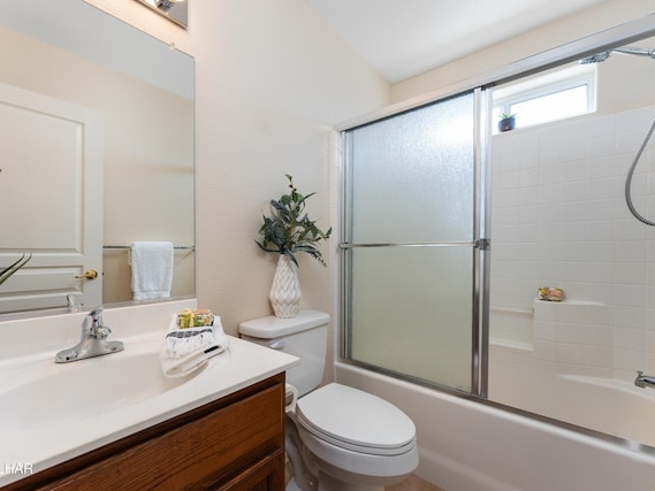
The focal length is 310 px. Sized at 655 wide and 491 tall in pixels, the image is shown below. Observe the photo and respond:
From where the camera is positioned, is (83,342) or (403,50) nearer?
(83,342)

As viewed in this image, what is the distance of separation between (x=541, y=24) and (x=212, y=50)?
1.87 m

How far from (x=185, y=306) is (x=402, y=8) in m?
1.84

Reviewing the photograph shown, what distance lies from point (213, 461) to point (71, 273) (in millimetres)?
679

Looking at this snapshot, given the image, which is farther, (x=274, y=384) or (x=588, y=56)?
(x=588, y=56)

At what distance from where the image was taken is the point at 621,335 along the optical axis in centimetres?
171

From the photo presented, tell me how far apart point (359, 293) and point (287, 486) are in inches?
38.5

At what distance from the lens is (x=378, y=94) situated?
89.5 inches

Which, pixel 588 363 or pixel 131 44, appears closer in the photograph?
pixel 131 44

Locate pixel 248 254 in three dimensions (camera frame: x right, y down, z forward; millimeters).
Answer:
(-354, 41, 1347)

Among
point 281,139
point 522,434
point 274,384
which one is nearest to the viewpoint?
point 274,384

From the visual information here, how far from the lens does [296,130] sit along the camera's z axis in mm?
1591

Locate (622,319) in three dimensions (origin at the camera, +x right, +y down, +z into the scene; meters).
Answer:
(1.61, 0.40, 1.72)

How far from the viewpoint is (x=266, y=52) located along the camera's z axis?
1427mm

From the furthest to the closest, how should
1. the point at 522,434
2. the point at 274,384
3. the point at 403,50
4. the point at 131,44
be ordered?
the point at 403,50
the point at 522,434
the point at 131,44
the point at 274,384

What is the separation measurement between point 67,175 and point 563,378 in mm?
2459

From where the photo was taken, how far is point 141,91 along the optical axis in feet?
3.36

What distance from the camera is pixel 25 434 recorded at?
1.47 feet

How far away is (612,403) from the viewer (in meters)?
1.58

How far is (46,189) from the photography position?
83 centimetres

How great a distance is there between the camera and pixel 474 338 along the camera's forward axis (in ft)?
4.58

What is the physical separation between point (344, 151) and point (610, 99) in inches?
60.2

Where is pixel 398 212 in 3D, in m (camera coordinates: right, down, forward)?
(0.38, -0.18, 1.67)
